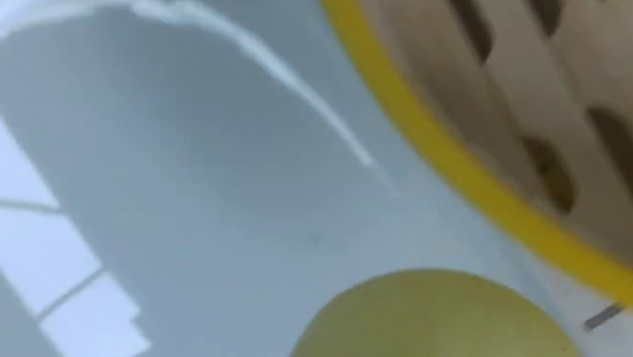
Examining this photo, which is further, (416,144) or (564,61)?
(564,61)

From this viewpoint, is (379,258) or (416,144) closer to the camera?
(416,144)

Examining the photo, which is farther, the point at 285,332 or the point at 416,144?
the point at 285,332

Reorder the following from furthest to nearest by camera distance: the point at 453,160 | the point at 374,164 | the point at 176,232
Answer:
the point at 176,232
the point at 374,164
the point at 453,160

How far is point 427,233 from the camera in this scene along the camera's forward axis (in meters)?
0.219

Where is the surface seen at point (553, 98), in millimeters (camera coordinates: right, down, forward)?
(52, -17, 191)

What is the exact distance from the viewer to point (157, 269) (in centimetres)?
25.0

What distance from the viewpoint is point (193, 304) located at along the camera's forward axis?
24.6 cm

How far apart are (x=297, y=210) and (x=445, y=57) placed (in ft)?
0.211

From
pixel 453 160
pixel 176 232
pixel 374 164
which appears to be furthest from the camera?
pixel 176 232

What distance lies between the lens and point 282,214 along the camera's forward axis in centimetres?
23.6

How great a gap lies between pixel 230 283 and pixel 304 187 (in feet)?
0.114

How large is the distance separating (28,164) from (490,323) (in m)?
0.175

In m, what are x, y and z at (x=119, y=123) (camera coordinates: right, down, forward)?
(-0.055, -0.015, 0.253)

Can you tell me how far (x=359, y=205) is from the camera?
0.228 m

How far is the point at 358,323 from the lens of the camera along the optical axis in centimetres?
13.0

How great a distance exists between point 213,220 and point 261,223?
0.014 meters

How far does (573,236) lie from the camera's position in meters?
0.159

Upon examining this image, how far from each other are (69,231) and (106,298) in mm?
23

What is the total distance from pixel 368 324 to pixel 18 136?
0.168 m

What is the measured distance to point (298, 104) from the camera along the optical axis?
233mm

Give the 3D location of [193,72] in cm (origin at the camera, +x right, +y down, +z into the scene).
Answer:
(-3.4, -2.9, 24.5)

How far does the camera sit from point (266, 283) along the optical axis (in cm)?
23.8
